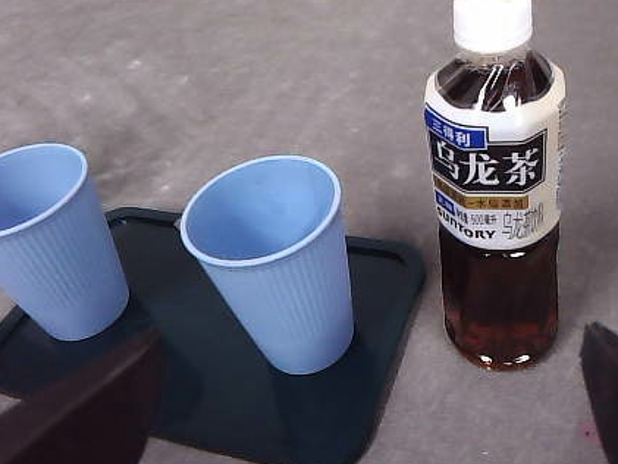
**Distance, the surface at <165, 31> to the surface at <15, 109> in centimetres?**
18.1

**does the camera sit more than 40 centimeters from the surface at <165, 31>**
yes

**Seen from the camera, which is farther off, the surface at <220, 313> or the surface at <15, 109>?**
surface at <15, 109>

